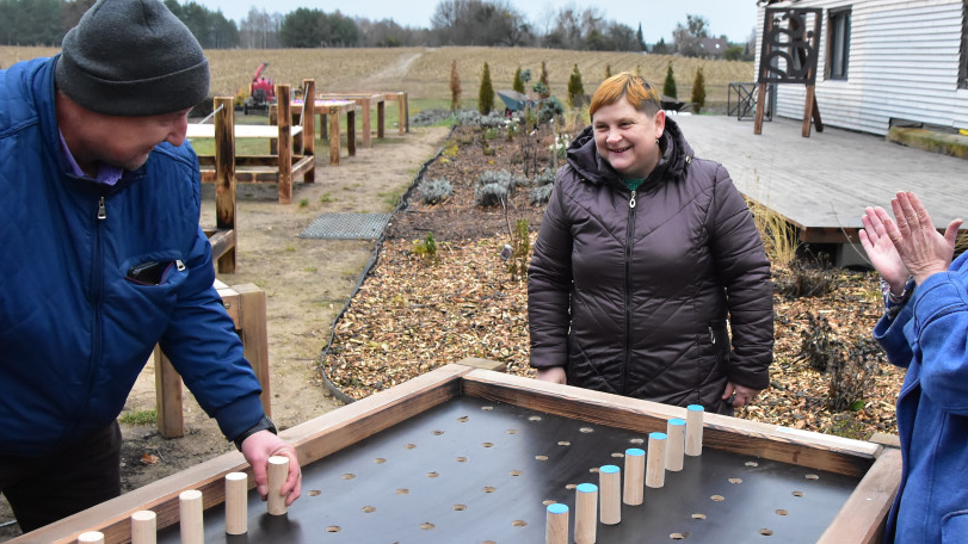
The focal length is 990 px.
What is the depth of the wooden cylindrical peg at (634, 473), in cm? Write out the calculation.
Edges: (635, 447), (633, 506)
Real size ≈ 12.1 cm
Size in pixels = √((635 − 633)² + (506 − 447)²) = 59 px
Depth = focal length × real size / size in pixels = 990 × 12.1 / 59 = 203.0 cm
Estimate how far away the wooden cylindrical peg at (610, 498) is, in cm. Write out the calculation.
Edges: (609, 464), (610, 525)
Real size ≈ 11.9 cm
Size in pixels = √((610 − 609)² + (525 − 464)²) = 61 px
Depth = focal length × real size / size in pixels = 990 × 11.9 / 61 = 193.1 cm
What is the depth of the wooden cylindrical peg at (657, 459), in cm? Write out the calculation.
Edges: (657, 431), (654, 487)
Real size ≈ 12.1 cm
Size in pixels = √((657 − 654)² + (487 − 431)²) = 56 px
Depth = focal length × real size / size in pixels = 990 × 12.1 / 56 = 213.9 cm
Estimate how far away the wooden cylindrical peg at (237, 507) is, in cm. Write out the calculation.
Edges: (236, 471), (236, 536)
Real size ≈ 12.0 cm
Size in pixels = 536 − 471 = 65 px
Depth = focal length × real size / size in pixels = 990 × 12.0 / 65 = 182.8 cm
